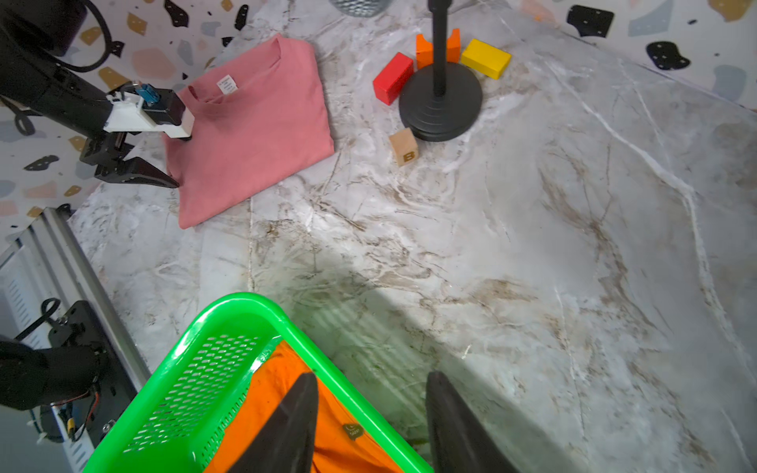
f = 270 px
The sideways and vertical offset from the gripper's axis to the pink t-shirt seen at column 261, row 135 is 17.7 cm to the left and 3.3 cm up.
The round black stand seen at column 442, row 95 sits 35.4 cm from the gripper's fingertips.
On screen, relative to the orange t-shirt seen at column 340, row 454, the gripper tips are higher.
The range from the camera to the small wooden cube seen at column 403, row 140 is 34.1 cm.
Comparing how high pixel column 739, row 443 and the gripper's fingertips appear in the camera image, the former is lower.
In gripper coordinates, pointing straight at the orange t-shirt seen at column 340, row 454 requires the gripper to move down.
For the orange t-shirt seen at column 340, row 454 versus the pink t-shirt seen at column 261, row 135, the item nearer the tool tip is the orange t-shirt.
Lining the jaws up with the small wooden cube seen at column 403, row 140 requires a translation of 3.6 cm to the right and 3.7 cm up.
